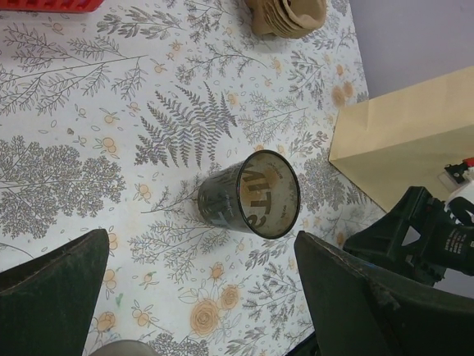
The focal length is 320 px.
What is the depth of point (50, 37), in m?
0.301
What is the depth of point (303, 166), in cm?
49.9
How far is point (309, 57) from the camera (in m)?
0.531
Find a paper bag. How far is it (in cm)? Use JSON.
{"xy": [396, 139], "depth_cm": 45.3}
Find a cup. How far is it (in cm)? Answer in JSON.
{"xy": [252, 196], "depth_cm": 39.0}
